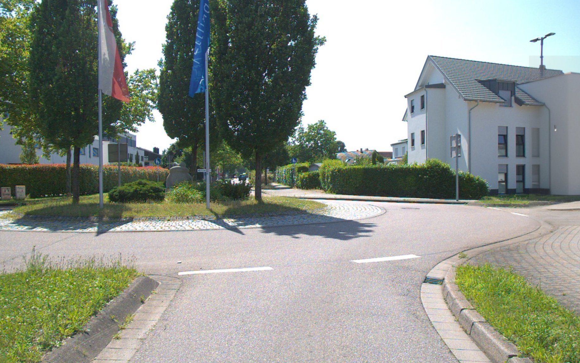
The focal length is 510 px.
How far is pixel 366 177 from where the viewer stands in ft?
119

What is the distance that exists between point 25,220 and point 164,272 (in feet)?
32.5

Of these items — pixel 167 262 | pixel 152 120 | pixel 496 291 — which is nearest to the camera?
pixel 496 291

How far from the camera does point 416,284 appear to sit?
766 cm

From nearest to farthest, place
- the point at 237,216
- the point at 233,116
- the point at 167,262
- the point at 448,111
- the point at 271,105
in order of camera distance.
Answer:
the point at 167,262, the point at 237,216, the point at 271,105, the point at 233,116, the point at 448,111

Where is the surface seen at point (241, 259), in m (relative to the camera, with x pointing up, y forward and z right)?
(-1.35, 9.35, -0.89)

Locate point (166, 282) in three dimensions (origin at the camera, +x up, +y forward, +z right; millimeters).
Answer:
(-1420, 7609, -1832)

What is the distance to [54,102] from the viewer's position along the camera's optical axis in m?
18.3

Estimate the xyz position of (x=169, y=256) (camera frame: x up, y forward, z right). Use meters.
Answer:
(-1.36, 9.75, -2.28)

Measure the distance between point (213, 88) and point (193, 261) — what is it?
1039 centimetres

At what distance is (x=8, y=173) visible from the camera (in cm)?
3942

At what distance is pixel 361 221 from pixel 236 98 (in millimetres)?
5946

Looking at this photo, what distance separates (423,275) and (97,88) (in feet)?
47.7

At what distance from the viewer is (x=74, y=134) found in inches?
741

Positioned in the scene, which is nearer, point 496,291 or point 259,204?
point 496,291

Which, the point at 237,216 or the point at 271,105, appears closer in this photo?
the point at 237,216

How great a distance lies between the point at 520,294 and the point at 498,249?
4.75 meters

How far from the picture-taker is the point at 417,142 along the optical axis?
43959 millimetres

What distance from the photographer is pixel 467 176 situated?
1331 inches

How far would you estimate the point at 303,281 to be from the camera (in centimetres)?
755

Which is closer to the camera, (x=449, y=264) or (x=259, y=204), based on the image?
(x=449, y=264)

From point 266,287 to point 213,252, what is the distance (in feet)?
10.1

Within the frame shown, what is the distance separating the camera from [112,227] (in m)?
14.1
